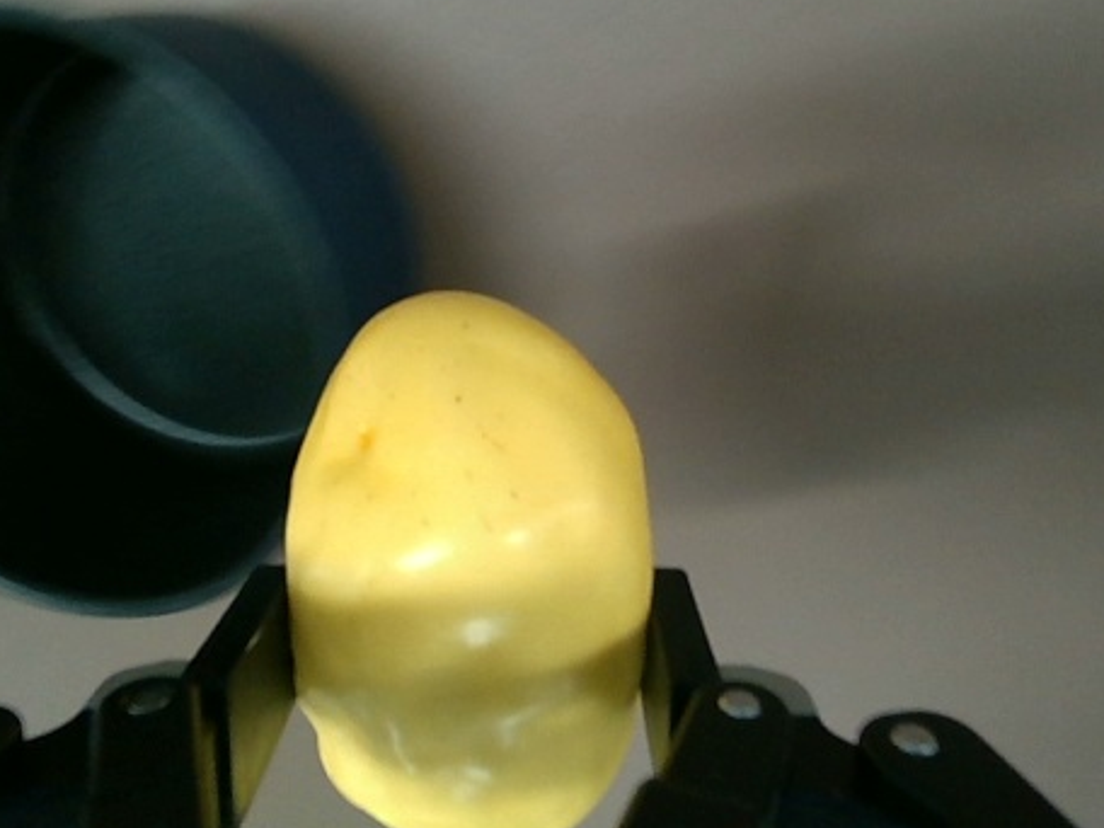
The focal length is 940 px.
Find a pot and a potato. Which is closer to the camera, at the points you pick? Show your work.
Pot: pixel (44, 320), depth: about 34.4 cm
Potato: pixel (468, 538), depth: about 13.0 cm
Comparison: 13.0 < 34.4
Closer to the camera: potato
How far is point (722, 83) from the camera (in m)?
0.27
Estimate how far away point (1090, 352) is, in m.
0.27
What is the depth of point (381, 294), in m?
0.27
